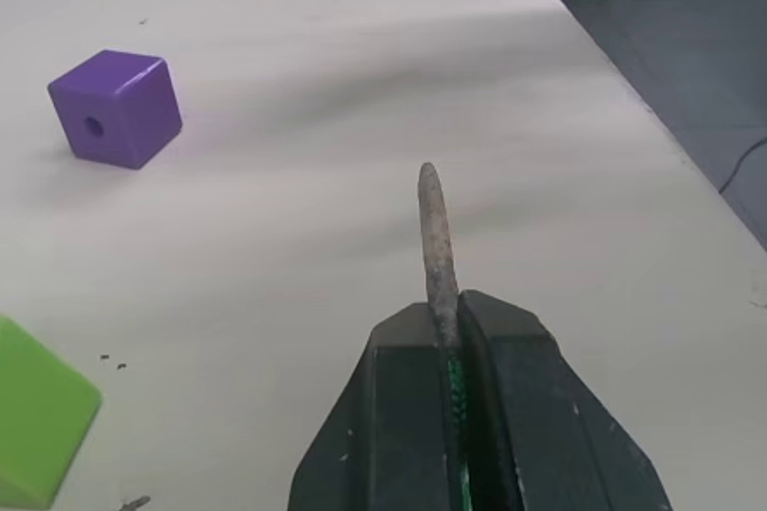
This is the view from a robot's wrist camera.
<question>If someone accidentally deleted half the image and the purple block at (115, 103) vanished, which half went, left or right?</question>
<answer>left</answer>
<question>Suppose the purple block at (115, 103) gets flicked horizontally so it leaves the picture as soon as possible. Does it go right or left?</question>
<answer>left</answer>
